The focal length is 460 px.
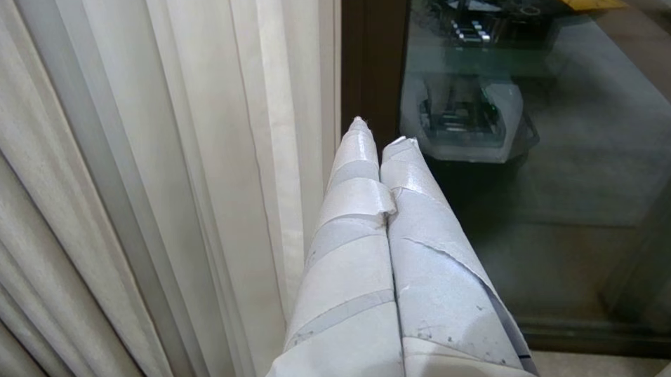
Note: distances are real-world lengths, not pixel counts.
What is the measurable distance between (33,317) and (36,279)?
0.131 meters

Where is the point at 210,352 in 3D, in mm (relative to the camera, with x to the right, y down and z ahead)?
(-277, 362, 1002)

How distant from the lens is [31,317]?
82.1cm

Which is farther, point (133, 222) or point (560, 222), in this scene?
point (560, 222)

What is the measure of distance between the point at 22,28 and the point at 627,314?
57.04 inches

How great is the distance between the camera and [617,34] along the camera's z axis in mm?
723

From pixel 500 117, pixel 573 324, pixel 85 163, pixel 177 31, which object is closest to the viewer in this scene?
pixel 177 31

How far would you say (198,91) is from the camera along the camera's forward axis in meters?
0.534

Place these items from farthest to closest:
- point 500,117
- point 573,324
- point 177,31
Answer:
point 573,324 → point 500,117 → point 177,31

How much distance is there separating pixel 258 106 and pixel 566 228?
2.602ft

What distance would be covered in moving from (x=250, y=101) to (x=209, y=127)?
0.061 m

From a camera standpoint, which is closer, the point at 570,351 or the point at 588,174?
the point at 588,174

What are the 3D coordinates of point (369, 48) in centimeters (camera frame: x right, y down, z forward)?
(5.5, -22.7, 74.3)

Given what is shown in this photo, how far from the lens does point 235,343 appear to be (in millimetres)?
982

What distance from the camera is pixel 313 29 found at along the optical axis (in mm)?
552

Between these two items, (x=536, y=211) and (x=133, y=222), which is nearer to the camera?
(x=133, y=222)

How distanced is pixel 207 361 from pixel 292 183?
1.935ft

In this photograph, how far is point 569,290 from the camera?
1177mm

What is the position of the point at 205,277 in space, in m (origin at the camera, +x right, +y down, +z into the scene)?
(-0.239, 0.165, 0.835)

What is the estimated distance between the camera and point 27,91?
54.3 centimetres

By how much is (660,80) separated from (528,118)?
217mm

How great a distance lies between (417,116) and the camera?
0.855 meters

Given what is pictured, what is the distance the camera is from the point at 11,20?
492mm
